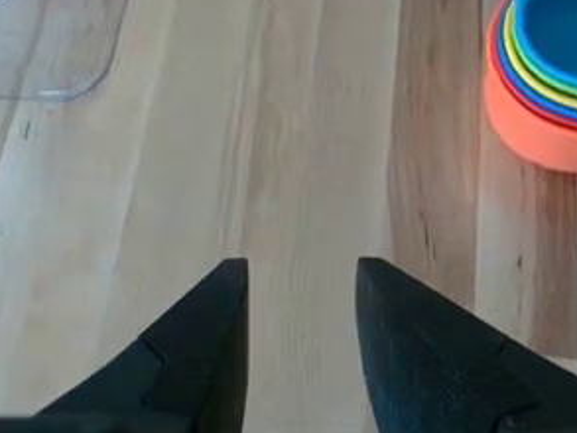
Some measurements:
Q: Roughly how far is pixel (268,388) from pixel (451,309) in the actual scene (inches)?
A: 8.8 inches
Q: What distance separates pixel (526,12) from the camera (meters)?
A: 0.262 meters
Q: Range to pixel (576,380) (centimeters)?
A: 6.9 centimeters
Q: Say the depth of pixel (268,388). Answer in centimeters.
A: 29.8 centimeters
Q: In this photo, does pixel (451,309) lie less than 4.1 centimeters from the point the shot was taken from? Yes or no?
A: no
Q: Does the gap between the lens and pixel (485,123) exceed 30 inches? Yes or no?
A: no
